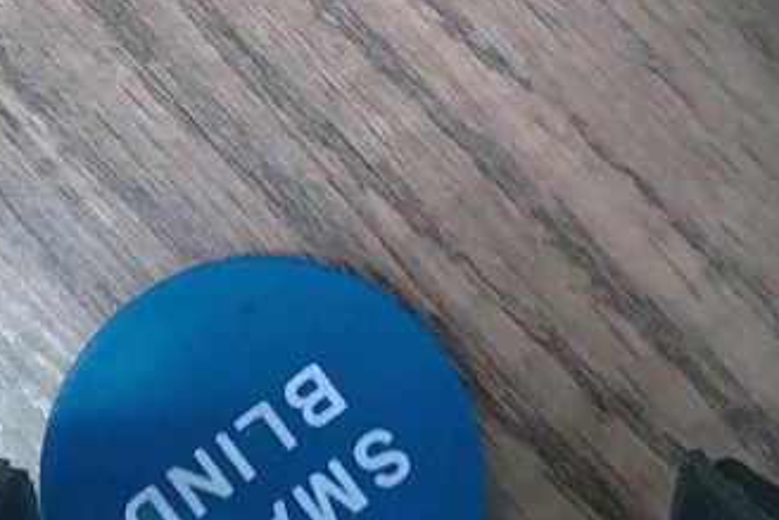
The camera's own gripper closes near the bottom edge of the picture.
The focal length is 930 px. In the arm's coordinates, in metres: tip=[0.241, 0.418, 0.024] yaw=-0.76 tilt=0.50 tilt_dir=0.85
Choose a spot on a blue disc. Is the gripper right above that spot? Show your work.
Blue disc: at (262, 483)
Spot straight below the gripper: (355, 511)
Error right in the picture ≈ -0.010 m
Error up in the picture ≈ 0.002 m
Picture right, in the arm's axes = (cos(yaw), sin(yaw)) = (cos(-0.76), sin(-0.76)) = (0.725, -0.689)
Picture up, in the arm's axes = (-sin(yaw), cos(yaw)) = (0.689, 0.725)
Move = error right × picture right + error up × picture up = -0.010 × (0.725, -0.689) + 0.002 × (0.689, 0.725) = (-0.006, 0.008) m
Target = tip + move = (0.241, 0.418) + (-0.006, 0.008) = (0.235, 0.426) m
Length of the move = √((-0.006)² + 0.008²) = 0.010 m
Lined up (within 0.02 m)? 0.010 < 0.02, so yes
